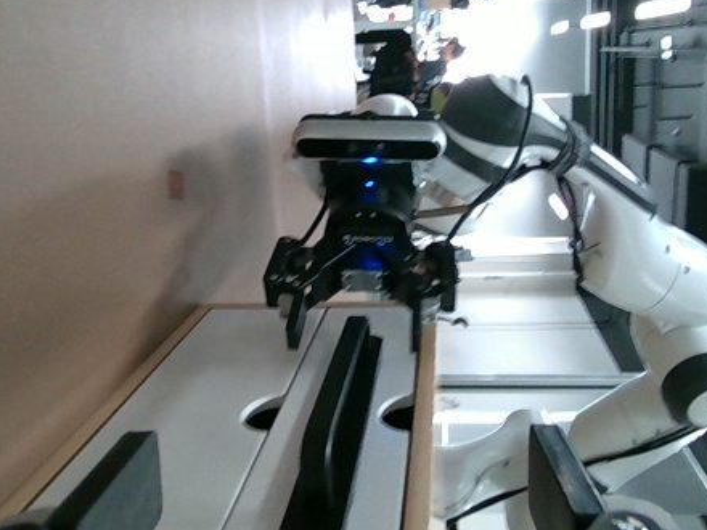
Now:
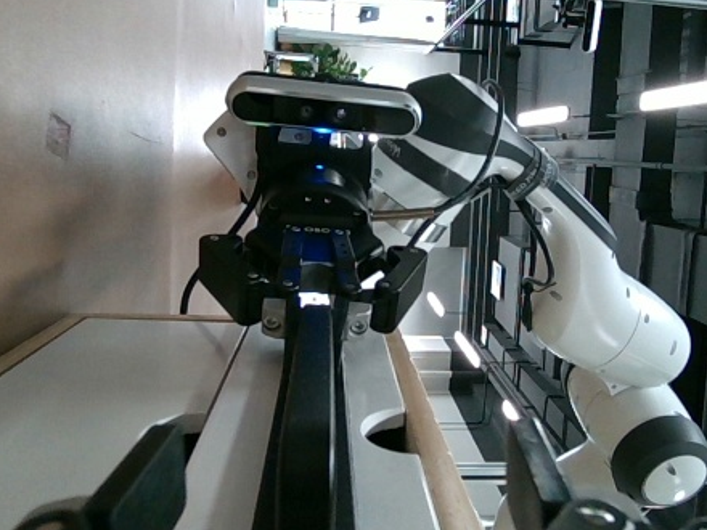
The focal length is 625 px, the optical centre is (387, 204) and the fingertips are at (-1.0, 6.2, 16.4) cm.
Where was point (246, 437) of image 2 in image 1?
[310, 410]
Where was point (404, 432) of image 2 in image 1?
[412, 410]
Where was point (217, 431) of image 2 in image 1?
[293, 405]
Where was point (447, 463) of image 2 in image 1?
[427, 437]
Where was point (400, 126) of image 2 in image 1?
[428, 153]
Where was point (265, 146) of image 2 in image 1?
[328, 168]
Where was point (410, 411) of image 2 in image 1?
[417, 395]
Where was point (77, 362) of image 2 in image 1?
[208, 347]
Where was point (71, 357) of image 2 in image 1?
[203, 344]
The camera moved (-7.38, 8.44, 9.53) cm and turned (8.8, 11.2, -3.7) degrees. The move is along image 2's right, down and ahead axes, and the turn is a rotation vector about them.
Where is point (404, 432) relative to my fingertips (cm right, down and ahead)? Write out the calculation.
Match in image 1: (412, 410)
Lens distortion: small
With the camera's turn undone = (412, 410) rotated by (-8.8, -11.2, 3.7) degrees = (269, 524)
Shift in x = 269 - 404 = -135 px
Pixels from centre = 269 - 387 = -118 px
Depth = (focal length * move right - pixels from centre * move ahead) / shift = (625 * (-7.38) - (-118) * 9.53) / (-135) = (-4612.5 - (-1124.54)) / (-135) = -3487.96 / (-135) = 25.8 cm
Right of the camera = (x - centre x) * depth / focal length = (404 - 387) * 25.8 / 625 = 0.7 cm
Down from the camera = (y - centre y) * depth / focal length = (432 - 204) * 25.8 / 625 = 9.4 cm
From the fingertips = (right, down, depth) - fingertips = (0.7, 9.4, 25.8) - (-1.0, 6.2, 16.4) = (1.7, 3.2, 9.4) cm
Between the fingers? no
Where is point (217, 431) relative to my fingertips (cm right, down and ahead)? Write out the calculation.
Match in image 1: (293, 405)
Lens distortion: small
With the camera's turn undone = (293, 405) rotated by (-8.8, -11.2, 3.7) degrees = (133, 521)
Shift in y = 521 - 431 = 90 px
Pixels from centre = 521 - 204 = 317 px
Depth = (focal length * move down - pixels from centre * move ahead) / shift = (625 * 8.44 - 317 * 9.53) / 90 = (5275 - 3021.01) / 90 = 2253.99 / 90 = 25.0 cm
Right of the camera = (x - centre x) * depth / focal length = (217 - 387) * 25.0 / 625 = -6.8 cm
Down from the camera = (y - centre y) * depth / focal length = (431 - 204) * 25.0 / 625 = 9.1 cm
From the fingertips = (right, down, depth) - fingertips = (-6.8, 9.1, 25.0) - (-1.0, 6.2, 16.4) = (-5.8, 2.9, 8.6) cm
Between the fingers? no
